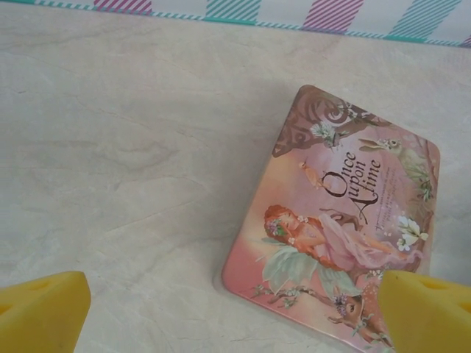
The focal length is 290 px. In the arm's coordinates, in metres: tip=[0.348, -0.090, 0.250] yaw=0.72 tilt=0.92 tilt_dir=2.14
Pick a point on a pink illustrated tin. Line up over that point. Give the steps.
Pink illustrated tin: at (342, 209)
Going straight down, the gripper lands at: (189, 308)
Error right in the image ≈ 0.136 m
Error up in the image ≈ 0.083 m
Image right, in the arm's axes = (cos(yaw), sin(yaw)) = (cos(0.72), sin(0.72)) = (0.752, 0.659)
Image up, in the arm's axes = (-sin(yaw), cos(yaw)) = (-0.659, 0.752)
Move = error right × image right + error up × image up = 0.136 × (0.752, 0.659) + 0.083 × (-0.659, 0.752) = (0.048, 0.152) m
New position = tip + move = (0.348, -0.090) + (0.048, 0.152) = (0.396, 0.062) m
Distance to move = √(0.048² + 0.152²) = 0.159 m
Already lined up (within 0.02 m)? 0.159 ≥ 0.02, so no
